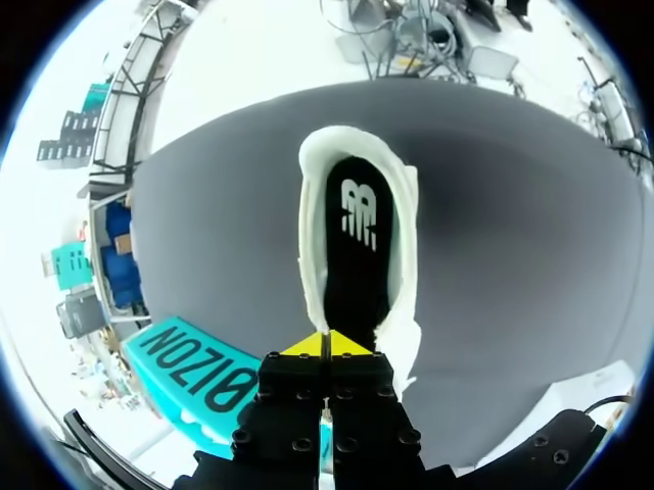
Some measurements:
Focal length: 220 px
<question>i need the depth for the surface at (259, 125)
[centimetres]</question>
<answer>about 23.9 centimetres</answer>
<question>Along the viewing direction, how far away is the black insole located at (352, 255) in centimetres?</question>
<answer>about 18.0 centimetres</answer>
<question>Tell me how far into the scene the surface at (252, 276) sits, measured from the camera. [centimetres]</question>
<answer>about 28.1 centimetres</answer>
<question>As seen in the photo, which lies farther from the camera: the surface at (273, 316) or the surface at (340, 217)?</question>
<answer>the surface at (273, 316)</answer>
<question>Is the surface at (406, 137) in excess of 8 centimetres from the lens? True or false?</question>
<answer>true</answer>
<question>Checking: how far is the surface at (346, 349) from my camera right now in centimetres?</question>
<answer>about 9.1 centimetres</answer>
